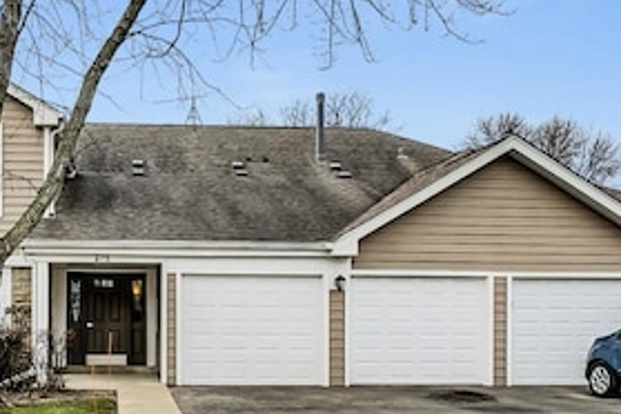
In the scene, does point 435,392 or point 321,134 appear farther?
point 321,134

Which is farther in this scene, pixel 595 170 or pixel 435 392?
pixel 595 170

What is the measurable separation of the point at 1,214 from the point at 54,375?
11.9ft

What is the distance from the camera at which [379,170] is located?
23203 millimetres

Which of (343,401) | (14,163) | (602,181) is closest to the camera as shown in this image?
(343,401)

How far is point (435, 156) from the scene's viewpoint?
24244 mm

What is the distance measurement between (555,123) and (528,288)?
40.7m

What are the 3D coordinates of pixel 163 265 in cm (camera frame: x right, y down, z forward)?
(-259, 103, 1788)

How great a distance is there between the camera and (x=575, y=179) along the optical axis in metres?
18.9

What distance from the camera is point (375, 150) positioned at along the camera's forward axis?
80.0ft

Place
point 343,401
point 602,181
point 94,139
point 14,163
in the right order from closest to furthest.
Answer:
1. point 343,401
2. point 14,163
3. point 94,139
4. point 602,181

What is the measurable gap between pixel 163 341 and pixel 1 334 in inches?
113

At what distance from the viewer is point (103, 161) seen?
21582 millimetres

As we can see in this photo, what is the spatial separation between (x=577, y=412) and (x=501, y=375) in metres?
3.90

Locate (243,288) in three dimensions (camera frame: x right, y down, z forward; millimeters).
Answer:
(-1197, 1437, 18210)

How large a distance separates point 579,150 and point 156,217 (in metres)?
44.7

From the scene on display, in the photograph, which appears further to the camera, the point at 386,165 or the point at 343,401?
the point at 386,165

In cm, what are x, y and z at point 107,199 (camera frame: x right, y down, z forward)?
(-389, -15, 1942)

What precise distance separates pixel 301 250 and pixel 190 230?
79.6 inches

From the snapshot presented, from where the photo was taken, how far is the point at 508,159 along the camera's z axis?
19.0 m

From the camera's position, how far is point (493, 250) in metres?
18.9

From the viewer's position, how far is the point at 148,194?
19880 millimetres

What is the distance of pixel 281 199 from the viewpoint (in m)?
20.4
